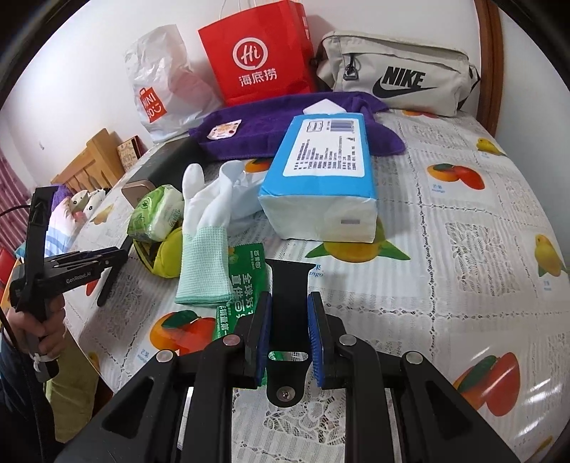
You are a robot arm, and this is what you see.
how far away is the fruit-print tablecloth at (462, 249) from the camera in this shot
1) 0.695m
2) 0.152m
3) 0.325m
2)
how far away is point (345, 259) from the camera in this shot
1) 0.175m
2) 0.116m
1)
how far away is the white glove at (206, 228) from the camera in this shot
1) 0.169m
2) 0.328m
1)
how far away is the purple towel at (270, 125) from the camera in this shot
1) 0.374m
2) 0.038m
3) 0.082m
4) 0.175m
1)
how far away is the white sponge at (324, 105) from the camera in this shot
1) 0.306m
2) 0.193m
1)
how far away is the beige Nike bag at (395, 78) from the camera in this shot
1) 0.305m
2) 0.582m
1)
